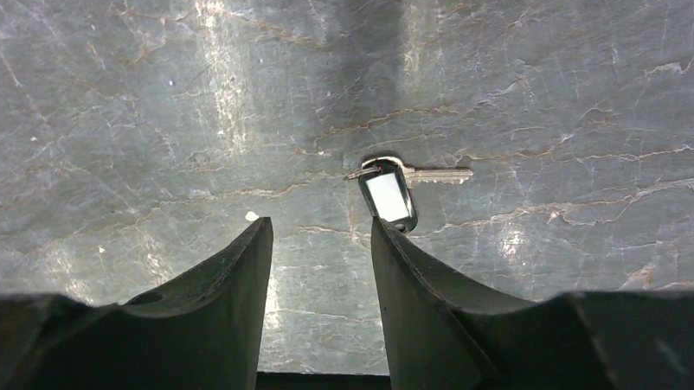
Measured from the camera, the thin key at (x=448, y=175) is 18 cm away.
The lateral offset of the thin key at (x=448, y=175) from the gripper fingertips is 6 cm right.
